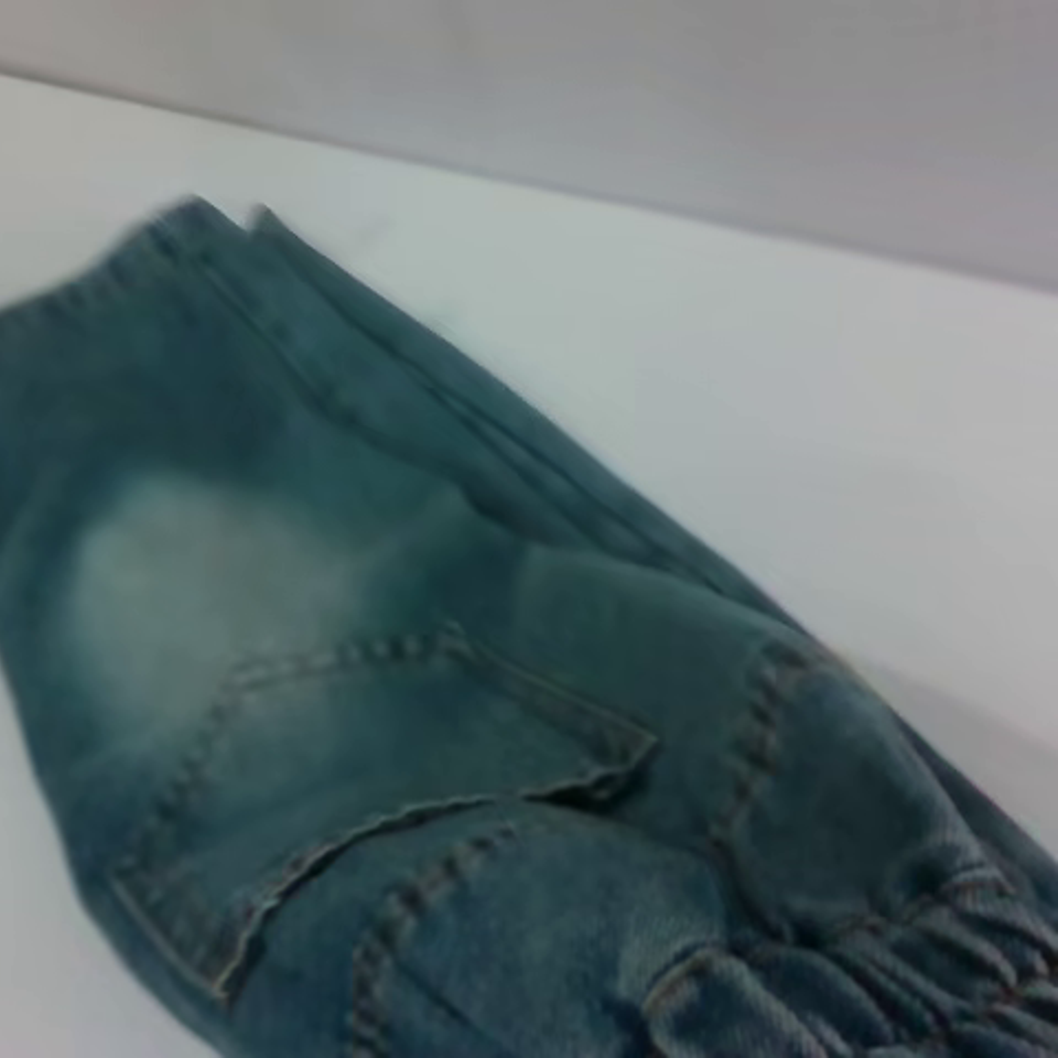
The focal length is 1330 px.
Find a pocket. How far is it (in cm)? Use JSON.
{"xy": [344, 743], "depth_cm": 41.5}
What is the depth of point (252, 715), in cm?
43.4
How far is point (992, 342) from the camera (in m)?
0.41
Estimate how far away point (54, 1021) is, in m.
0.41
